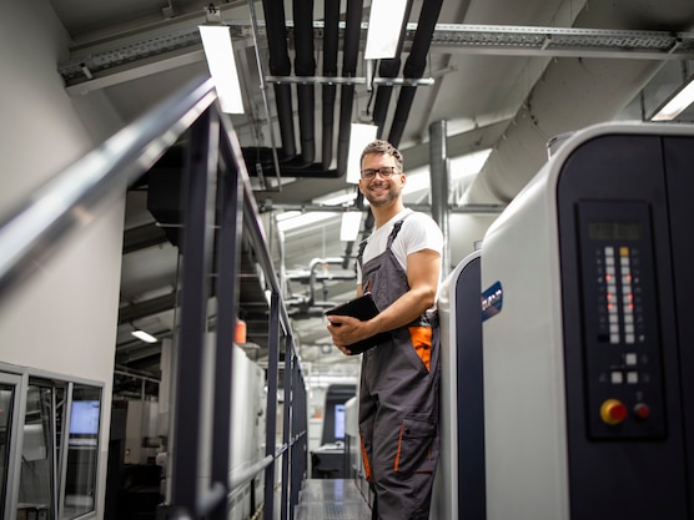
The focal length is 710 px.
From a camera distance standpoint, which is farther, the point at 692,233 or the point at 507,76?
the point at 507,76

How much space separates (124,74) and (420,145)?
418 centimetres

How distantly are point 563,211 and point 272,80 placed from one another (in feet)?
13.1

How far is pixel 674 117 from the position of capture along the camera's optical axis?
541cm

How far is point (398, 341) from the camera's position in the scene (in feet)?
6.94

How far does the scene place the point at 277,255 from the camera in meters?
10.8

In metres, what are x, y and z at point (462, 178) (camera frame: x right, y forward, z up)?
(1.58, 9.75, 1.11)

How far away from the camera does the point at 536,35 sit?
4878 millimetres

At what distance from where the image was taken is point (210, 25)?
14.4ft

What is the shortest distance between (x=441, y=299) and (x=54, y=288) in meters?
3.61

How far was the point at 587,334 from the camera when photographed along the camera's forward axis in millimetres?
1271

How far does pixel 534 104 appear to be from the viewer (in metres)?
5.78

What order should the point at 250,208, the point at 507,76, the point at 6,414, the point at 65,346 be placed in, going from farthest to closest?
the point at 507,76
the point at 65,346
the point at 6,414
the point at 250,208

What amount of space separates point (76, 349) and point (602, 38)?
14.6ft

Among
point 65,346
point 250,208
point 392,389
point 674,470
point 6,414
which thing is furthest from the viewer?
point 65,346

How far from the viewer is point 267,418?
2347 mm

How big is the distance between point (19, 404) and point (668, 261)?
4.15 m

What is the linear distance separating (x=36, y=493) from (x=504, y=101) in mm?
5655

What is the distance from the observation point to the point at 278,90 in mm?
5443

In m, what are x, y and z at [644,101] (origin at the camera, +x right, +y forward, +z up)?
(2.55, 6.08, 1.36)

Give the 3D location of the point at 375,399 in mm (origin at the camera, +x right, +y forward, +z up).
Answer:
(85, 2148, -422)

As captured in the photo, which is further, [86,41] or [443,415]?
[86,41]

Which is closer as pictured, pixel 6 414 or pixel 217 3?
pixel 6 414
